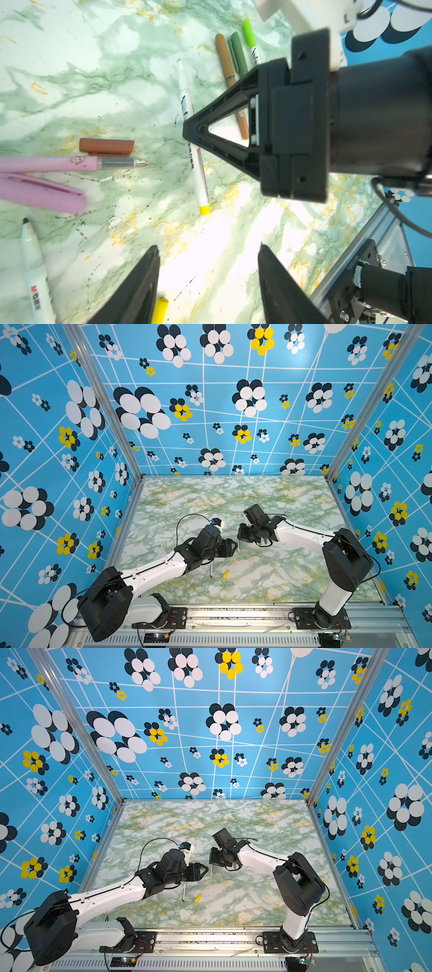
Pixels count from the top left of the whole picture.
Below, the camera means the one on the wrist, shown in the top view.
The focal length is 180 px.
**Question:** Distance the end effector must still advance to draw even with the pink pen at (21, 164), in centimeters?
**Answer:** 5.1

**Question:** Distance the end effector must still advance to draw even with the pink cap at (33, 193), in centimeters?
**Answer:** 4.2

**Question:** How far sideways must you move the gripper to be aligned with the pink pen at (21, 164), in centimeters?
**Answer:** 13.1 to the left

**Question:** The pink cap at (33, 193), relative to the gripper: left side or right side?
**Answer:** left

